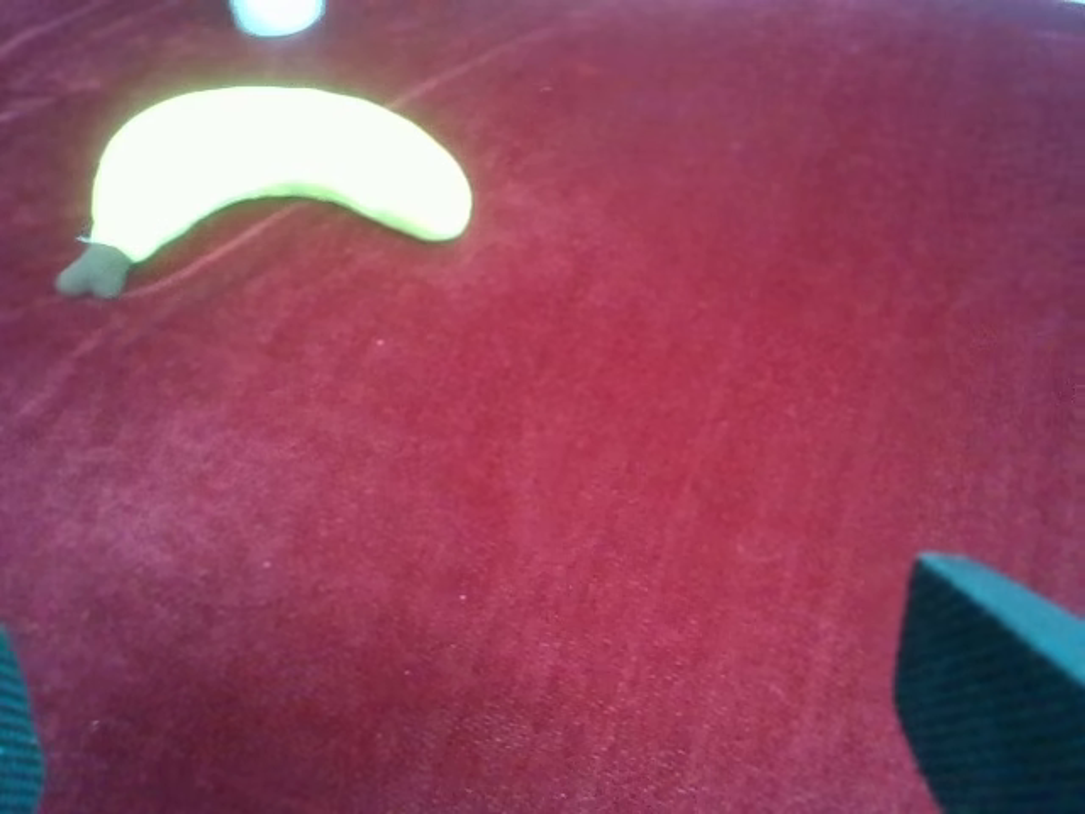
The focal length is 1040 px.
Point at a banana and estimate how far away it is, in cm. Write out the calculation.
Pixel: (273, 167)
Endpoints: (90, 205), (440, 145)
Size in pixels = sqrt((440 - 90)^2 + (205 - 145)^2) = 355 px
Real size ≈ 16.0 cm
Distance from the camera = focal length * real size / size in pixels = 1040 * 16.0 / 355 = 46.9 cm
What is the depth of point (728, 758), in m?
0.346
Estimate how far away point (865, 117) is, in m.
0.512
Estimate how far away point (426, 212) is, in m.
0.467
